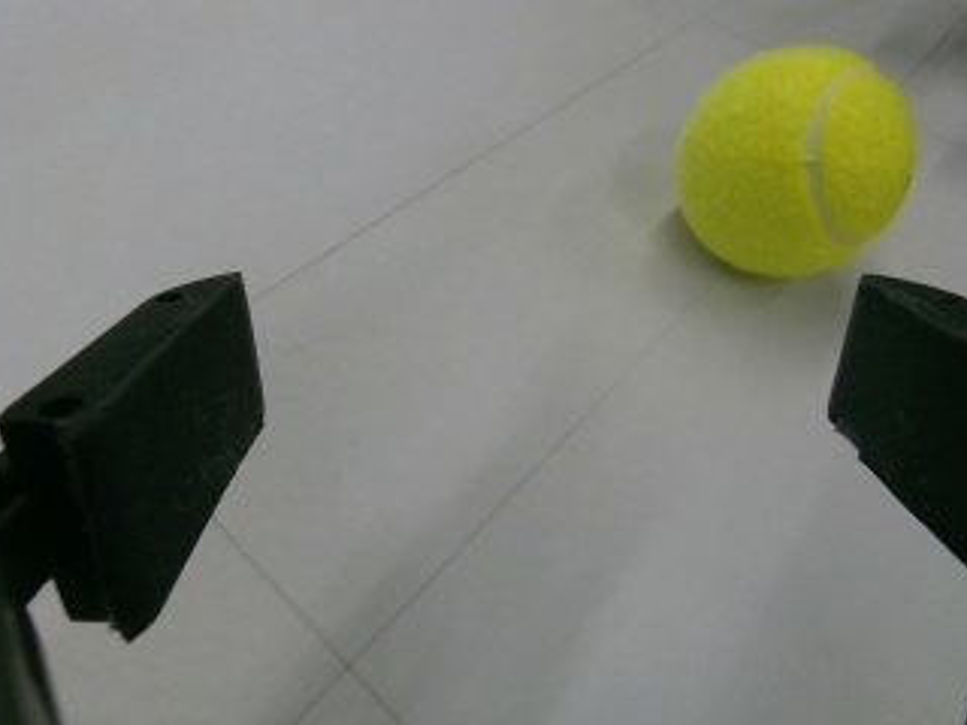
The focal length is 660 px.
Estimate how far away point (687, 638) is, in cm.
14.8
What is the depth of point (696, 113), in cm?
19.4
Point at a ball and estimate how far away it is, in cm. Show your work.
Pixel: (796, 161)
Endpoints: (794, 43), (794, 276)
Size in the image = 276 − 43 = 233 px
True size ≈ 6.4 cm
Distance from the camera = focal length × true size ÷ size in the image = 660 × 6.4 ÷ 233 = 18.1 cm
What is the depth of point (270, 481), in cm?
15.7
